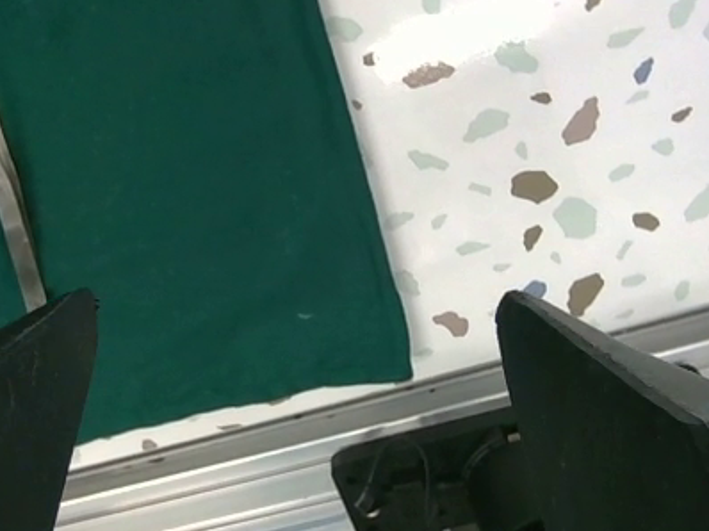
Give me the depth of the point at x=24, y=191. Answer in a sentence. Seen from the camera, the point at x=24, y=191 lies at a depth of 29.9 cm.
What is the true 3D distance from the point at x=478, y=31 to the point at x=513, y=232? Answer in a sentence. The distance of the point at x=478, y=31 from the point at x=513, y=232 is about 9.6 cm.
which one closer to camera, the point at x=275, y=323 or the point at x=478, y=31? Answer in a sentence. Measured from the camera, the closer of the point at x=275, y=323 and the point at x=478, y=31 is the point at x=478, y=31.
